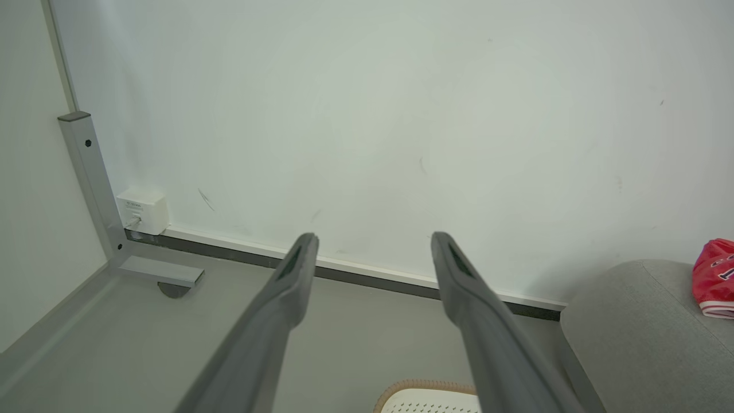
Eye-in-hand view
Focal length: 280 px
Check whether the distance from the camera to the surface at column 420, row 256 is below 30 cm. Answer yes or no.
no
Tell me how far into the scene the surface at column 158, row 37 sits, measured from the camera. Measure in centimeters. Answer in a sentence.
The z-distance from the camera to the surface at column 158, row 37 is 48.3 cm.
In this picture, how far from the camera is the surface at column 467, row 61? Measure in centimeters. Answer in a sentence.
Relative to the camera, the surface at column 467, row 61 sits at a depth of 48.2 cm.
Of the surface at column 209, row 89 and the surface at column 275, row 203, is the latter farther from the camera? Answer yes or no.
yes
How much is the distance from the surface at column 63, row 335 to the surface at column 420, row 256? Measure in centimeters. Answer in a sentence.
From the surface at column 63, row 335 to the surface at column 420, row 256 it is 75.9 cm.
